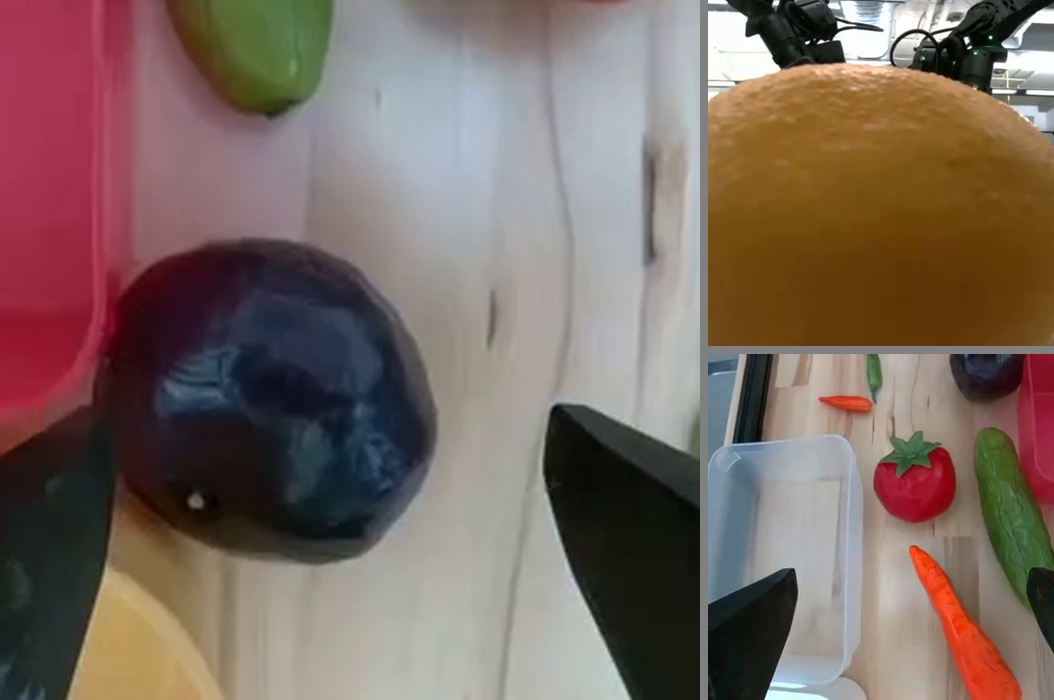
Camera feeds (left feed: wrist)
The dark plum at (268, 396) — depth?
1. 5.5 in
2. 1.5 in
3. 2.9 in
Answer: 1.
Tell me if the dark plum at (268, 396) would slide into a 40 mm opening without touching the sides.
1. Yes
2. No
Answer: 2.
